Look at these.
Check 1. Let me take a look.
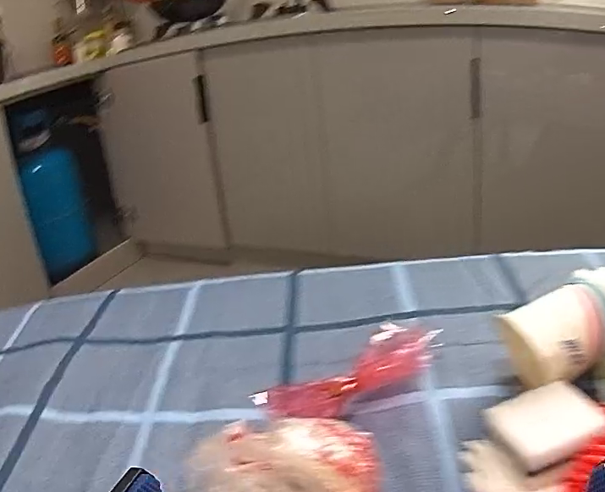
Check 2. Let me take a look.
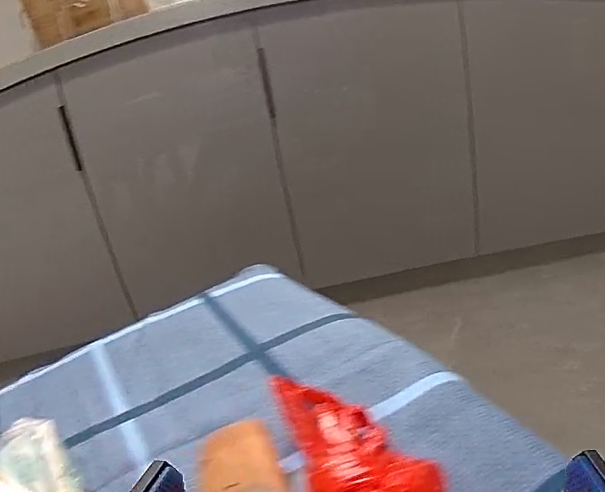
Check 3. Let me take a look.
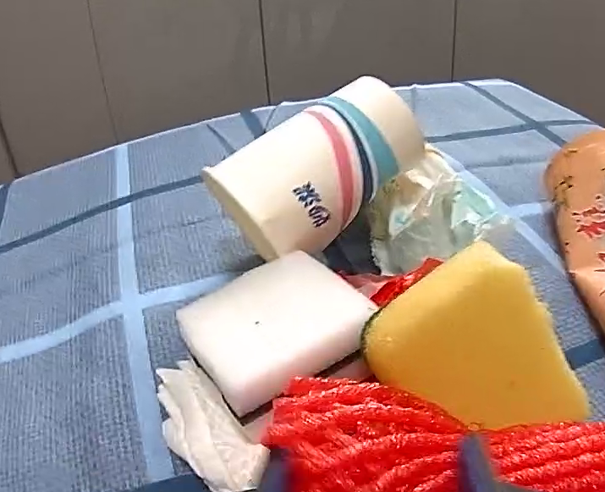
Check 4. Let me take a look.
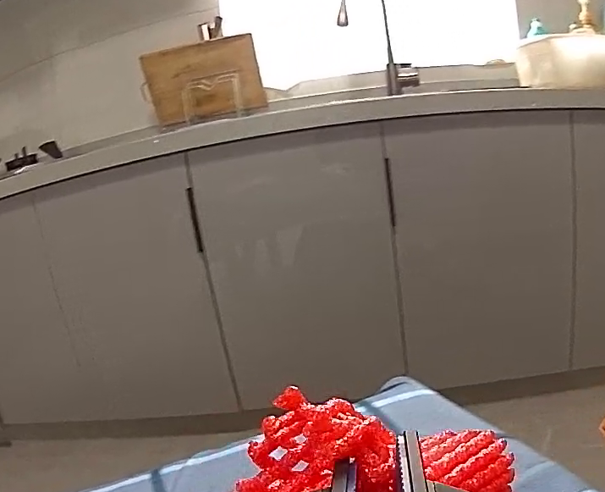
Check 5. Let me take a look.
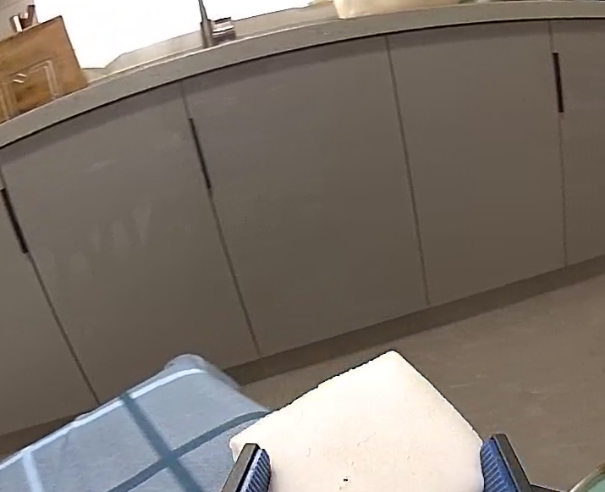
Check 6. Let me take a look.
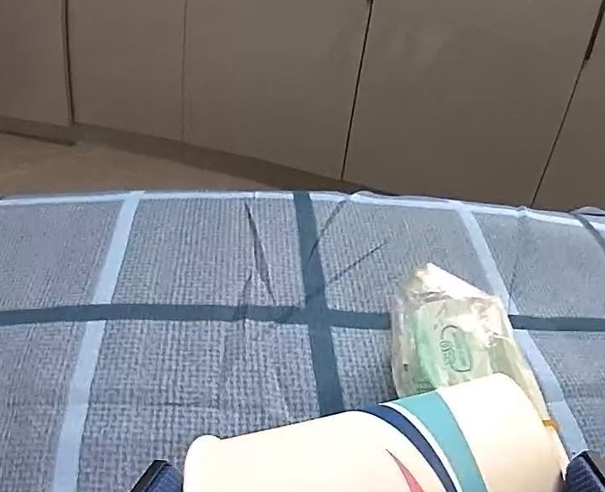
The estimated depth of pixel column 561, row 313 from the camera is 26.7cm.
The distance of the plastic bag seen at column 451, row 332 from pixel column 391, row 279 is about 8.9cm.
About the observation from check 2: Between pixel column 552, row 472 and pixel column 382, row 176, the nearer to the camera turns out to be pixel column 552, row 472.
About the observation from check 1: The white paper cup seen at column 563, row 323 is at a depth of 29.8cm.
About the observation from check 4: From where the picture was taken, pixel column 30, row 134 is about 173.0cm away.
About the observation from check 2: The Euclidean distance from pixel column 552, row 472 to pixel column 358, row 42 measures 96.4cm.
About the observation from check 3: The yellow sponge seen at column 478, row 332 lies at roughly 13.6cm from the camera.
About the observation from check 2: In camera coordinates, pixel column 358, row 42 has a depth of 102.4cm.
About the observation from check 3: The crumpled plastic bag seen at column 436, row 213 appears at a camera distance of 21.8cm.
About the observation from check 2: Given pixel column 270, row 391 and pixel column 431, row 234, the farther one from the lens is pixel column 431, row 234.
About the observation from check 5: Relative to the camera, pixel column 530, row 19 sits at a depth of 105.6cm.
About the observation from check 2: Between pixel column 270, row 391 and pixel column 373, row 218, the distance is 89.9cm.
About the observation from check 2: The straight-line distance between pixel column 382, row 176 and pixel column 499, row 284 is 42.2cm.
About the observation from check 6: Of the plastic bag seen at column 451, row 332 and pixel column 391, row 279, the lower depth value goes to the plastic bag seen at column 451, row 332.
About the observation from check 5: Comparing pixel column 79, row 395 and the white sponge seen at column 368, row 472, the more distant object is pixel column 79, row 395.
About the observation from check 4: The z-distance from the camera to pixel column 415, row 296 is 117.8cm.
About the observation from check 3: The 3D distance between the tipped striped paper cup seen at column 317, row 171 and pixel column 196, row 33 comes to 108.9cm.
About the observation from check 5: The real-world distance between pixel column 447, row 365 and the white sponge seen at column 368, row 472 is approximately 111.7cm.
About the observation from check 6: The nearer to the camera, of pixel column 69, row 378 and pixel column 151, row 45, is pixel column 69, row 378.
